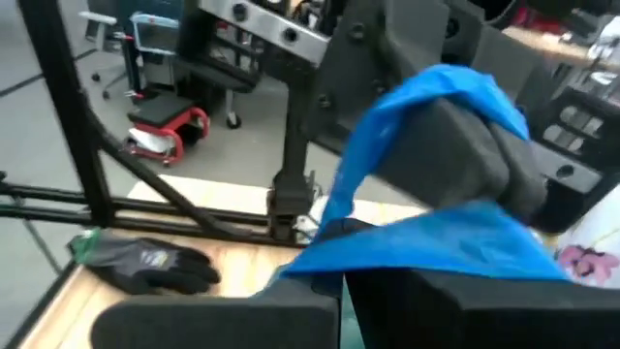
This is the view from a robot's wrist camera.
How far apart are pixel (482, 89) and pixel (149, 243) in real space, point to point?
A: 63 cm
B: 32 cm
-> A: 63 cm
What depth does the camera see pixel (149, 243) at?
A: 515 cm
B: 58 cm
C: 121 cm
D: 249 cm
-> B: 58 cm
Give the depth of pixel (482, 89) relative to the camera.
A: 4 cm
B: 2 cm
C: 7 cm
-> C: 7 cm
